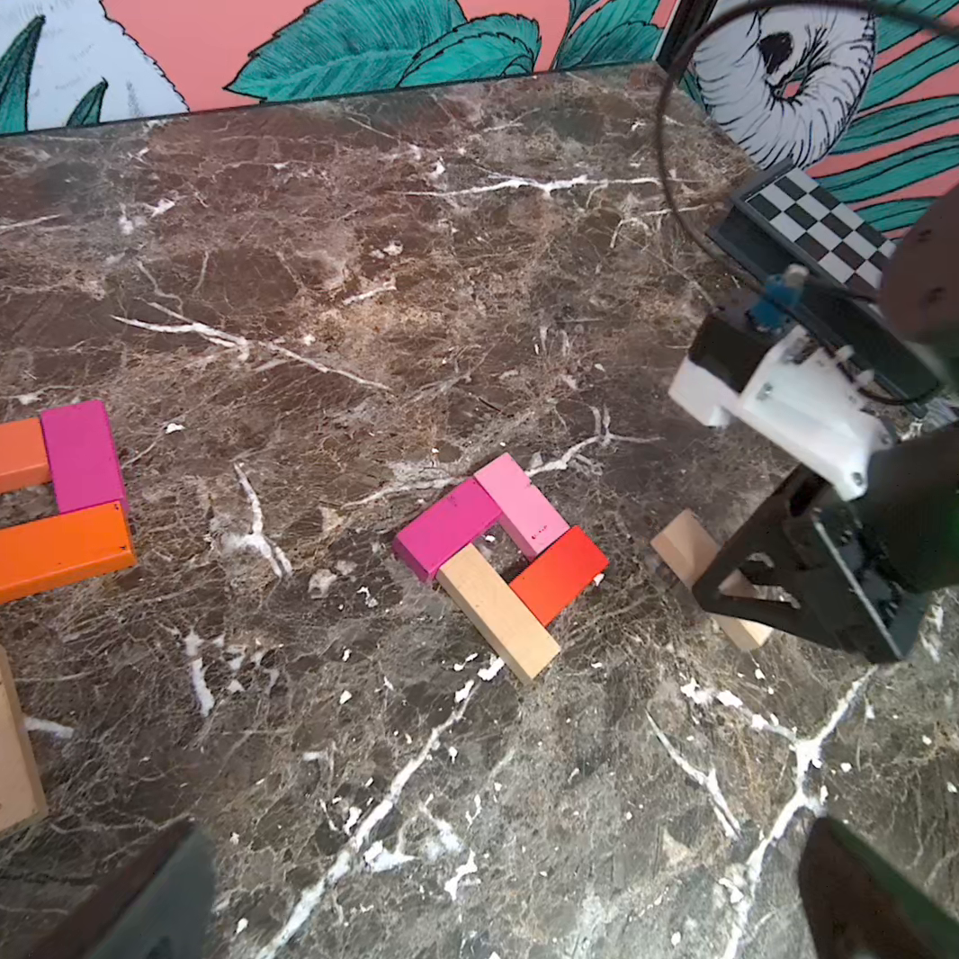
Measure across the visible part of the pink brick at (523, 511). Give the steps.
Real span ≈ 6.0 cm
Endpoints: (487, 465), (550, 545)
Apparent span = √((550 − 487)² + (545 − 465)²) = 102 px
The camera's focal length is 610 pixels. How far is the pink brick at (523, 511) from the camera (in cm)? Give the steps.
Distance from the camera = focal length × real span ÷ apparent span = 610 × 6.0 ÷ 102 = 35.9 cm
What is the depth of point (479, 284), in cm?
46.6
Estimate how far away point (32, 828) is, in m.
0.248
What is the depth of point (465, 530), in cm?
34.8
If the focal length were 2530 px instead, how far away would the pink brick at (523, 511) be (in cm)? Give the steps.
Distance from the camera = focal length × real span ÷ apparent span = 2530 × 6.0 ÷ 102 = 148.8 cm
